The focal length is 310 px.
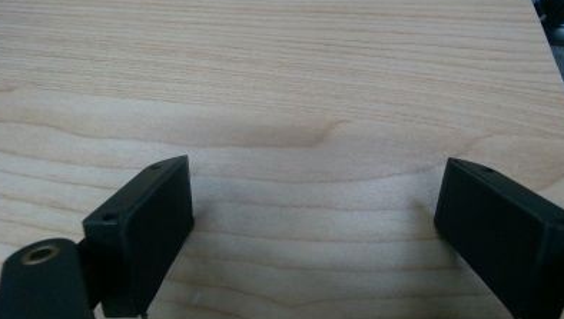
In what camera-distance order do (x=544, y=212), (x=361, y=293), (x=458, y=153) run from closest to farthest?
(x=544, y=212) < (x=361, y=293) < (x=458, y=153)

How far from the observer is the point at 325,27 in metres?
0.15

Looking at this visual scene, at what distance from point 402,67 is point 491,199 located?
3.20 inches

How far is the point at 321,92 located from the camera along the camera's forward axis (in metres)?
0.13

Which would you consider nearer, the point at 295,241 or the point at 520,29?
the point at 295,241

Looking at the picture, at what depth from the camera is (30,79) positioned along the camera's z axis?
13.6cm

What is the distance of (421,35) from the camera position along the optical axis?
0.471 feet

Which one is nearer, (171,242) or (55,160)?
(171,242)

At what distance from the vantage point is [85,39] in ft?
0.48

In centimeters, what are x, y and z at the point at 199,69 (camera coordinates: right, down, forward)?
(-3.6, -4.0, 13.7)

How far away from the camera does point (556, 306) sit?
0.201 feet

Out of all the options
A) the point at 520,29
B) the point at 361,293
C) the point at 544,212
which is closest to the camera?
the point at 544,212

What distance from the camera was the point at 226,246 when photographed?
10.3cm

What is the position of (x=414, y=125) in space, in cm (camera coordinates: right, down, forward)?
(5.2, -1.4, 12.2)

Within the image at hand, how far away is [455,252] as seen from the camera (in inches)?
3.96

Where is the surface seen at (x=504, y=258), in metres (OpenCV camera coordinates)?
(0.049, 0.022, 0.068)

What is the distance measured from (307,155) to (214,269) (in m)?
0.05

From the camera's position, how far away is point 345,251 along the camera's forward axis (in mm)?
101

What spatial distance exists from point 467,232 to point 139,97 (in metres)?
0.13

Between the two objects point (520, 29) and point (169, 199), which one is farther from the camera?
point (520, 29)

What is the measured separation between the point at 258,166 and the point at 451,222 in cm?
6.5

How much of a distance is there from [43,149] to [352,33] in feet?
0.46

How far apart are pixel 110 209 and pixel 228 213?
0.159ft
